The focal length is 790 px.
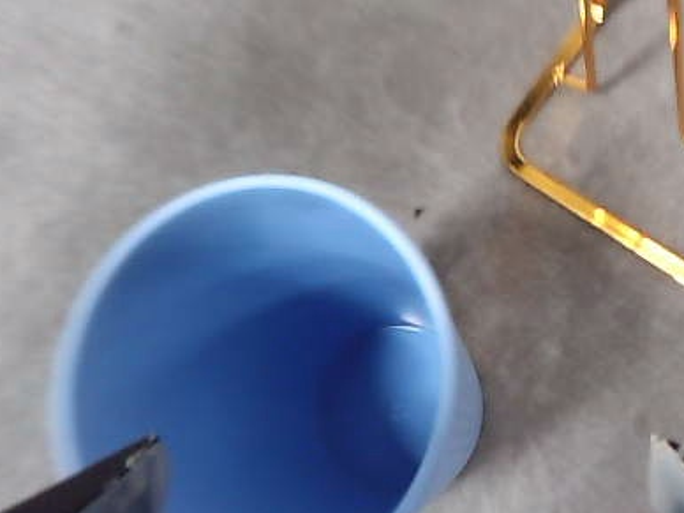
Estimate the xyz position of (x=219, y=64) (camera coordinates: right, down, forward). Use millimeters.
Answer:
(-44, -71, 305)

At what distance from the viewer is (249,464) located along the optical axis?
8.09 inches

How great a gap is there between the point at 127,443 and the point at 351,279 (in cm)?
7.3

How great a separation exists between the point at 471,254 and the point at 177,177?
4.48 inches

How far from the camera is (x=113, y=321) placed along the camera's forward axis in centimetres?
17.4

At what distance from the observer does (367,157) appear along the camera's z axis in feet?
0.903

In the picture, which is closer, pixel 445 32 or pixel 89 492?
pixel 89 492

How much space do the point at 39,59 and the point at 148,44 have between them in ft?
0.158

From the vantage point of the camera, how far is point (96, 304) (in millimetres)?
171

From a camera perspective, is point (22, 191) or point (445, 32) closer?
point (445, 32)

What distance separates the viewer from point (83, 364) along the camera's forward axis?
169mm

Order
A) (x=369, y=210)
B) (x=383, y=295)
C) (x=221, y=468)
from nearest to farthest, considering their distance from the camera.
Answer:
(x=369, y=210), (x=221, y=468), (x=383, y=295)

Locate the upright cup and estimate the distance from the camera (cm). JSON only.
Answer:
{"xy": [260, 395], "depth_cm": 22.3}

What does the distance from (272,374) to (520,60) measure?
0.133 metres

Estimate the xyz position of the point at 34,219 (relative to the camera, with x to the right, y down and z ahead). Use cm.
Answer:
(-11.5, -1.3, 31.5)

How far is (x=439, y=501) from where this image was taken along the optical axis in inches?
9.38

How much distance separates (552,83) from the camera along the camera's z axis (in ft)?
0.852

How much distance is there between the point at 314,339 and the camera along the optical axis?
0.241 m
